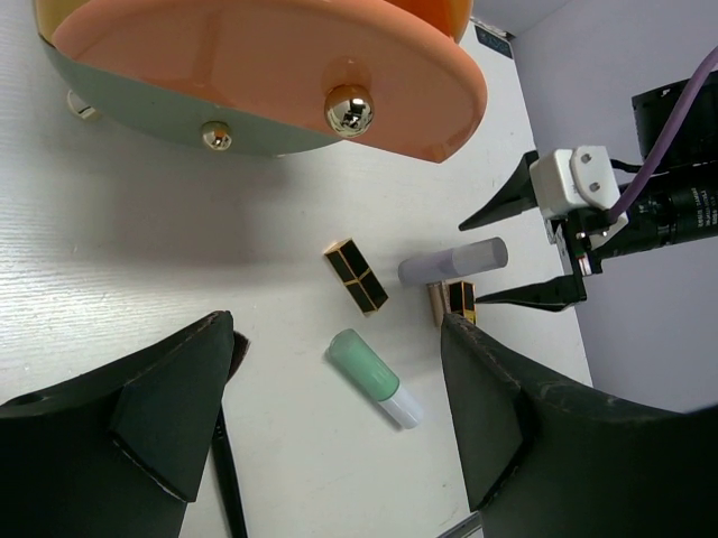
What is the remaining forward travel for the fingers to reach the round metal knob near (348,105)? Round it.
0.10 m
